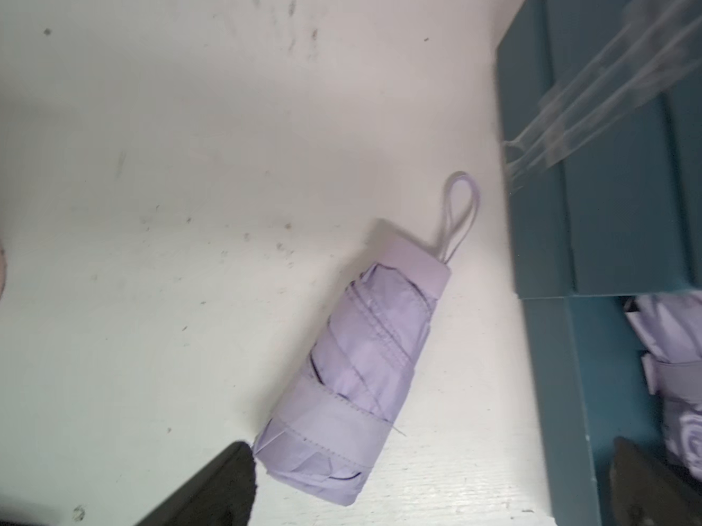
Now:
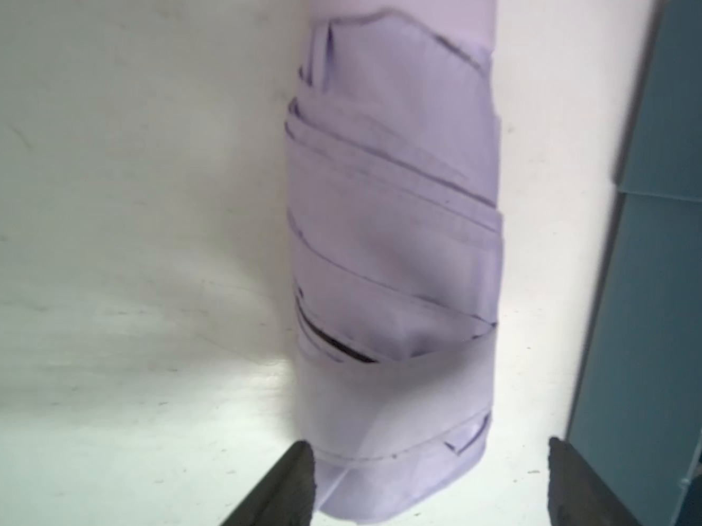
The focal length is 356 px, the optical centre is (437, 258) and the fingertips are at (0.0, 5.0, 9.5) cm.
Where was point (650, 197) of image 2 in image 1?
[529, 300]
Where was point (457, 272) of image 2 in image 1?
[377, 372]
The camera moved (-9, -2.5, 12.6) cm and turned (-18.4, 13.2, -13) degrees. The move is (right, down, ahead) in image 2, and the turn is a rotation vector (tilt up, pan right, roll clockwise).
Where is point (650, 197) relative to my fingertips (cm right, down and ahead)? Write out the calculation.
In image 1: (529, 300)
Lens distortion: small
With the camera's turn undone = (529, 300) rotated by (18.4, -13.2, 13) degrees = (447, 196)
Parallax in x = 447 - 650 = -203 px
Pixels from centre = 447 - 437 = 10 px
Depth = (focal length * move right - pixels from centre * move ahead) / parallax = (356 * (-9) - 10 * 12.6) / (-203) = (-3204 - 126) / (-203) = -3330 / (-203) = 16.4 cm
Right of the camera: about 9.8 cm
Down from the camera: about -2.6 cm
From the fingertips = (right, down, depth) - fingertips = (9.8, -2.6, 16.4) - (0.0, 5.0, 9.5) = (9.8, -7.6, 6.9) cm
Between the fingers? no
